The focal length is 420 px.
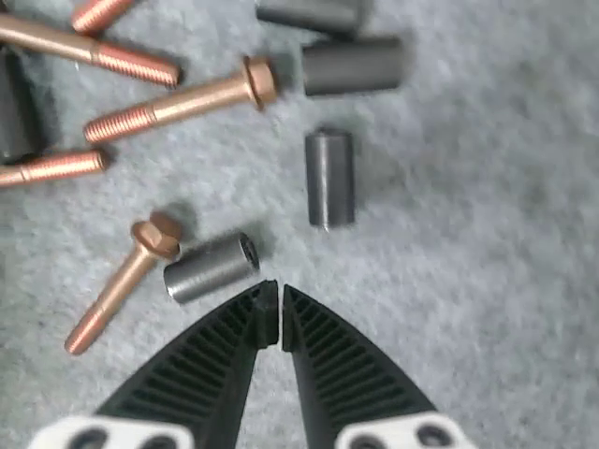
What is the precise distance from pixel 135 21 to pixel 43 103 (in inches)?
1.88

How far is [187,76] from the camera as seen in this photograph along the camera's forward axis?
0.521 feet

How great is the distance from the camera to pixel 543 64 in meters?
0.156

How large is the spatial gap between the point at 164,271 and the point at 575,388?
0.614ft

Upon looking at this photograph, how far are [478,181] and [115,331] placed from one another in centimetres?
16.6

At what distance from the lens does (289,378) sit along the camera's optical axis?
191 mm

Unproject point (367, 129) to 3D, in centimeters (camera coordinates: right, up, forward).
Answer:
(2.3, 3.7, 16.3)

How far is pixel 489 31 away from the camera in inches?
6.07

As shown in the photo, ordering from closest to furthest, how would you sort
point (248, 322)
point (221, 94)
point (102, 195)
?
point (248, 322)
point (221, 94)
point (102, 195)

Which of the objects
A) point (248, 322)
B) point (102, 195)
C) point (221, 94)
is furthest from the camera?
point (102, 195)

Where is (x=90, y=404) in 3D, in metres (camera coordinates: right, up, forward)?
(-0.101, -0.083, 0.195)

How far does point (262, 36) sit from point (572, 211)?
0.139m

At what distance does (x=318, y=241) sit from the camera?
17.4cm

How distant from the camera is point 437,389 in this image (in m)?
0.192

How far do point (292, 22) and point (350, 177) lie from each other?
56 mm

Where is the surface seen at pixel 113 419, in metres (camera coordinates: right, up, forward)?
(-0.034, -0.034, 0.074)

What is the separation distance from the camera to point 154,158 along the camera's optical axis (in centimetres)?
16.7

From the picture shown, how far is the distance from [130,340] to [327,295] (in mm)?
89

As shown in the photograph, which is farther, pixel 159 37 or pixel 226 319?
pixel 159 37

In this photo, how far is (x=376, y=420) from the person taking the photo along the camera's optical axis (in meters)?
0.080

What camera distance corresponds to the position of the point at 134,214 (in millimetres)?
173

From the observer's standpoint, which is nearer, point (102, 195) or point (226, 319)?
point (226, 319)

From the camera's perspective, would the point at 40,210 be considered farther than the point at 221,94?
Yes
